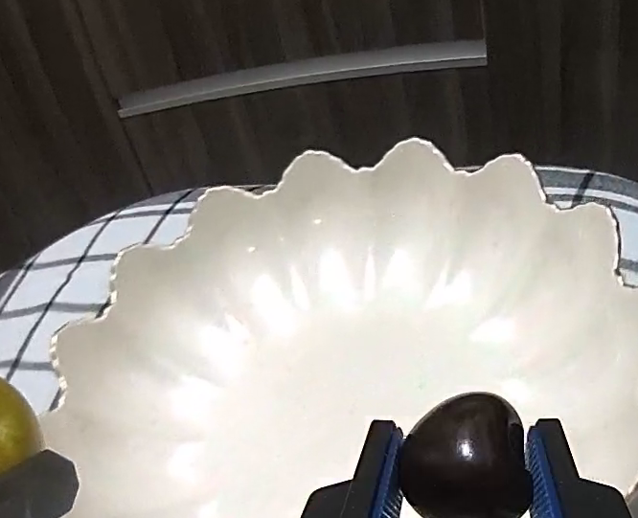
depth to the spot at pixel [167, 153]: 38.0 inches
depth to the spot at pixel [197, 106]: 34.9 inches
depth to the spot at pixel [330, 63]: 31.5 inches
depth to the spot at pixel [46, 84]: 36.0 inches
